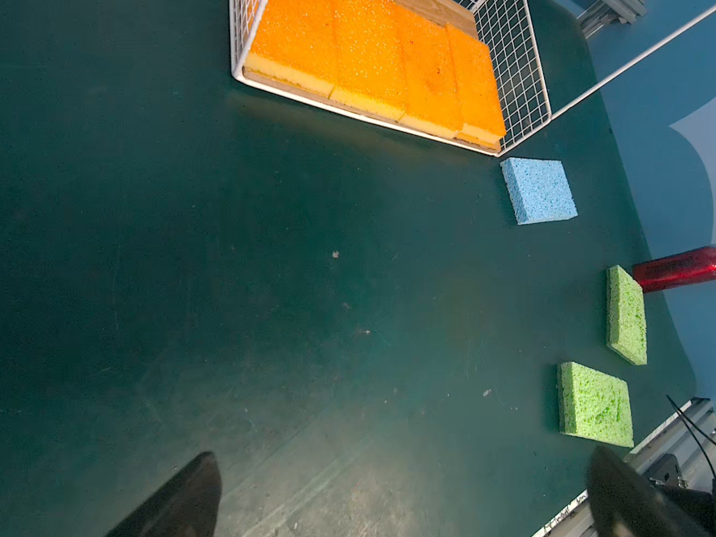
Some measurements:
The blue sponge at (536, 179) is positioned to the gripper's right.
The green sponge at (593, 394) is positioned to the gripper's right.
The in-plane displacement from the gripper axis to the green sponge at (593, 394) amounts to 218 mm to the right and 223 mm down.
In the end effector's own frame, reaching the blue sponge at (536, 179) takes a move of 176 mm to the right, 37 mm down and 395 mm forward.
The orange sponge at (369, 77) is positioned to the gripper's left.
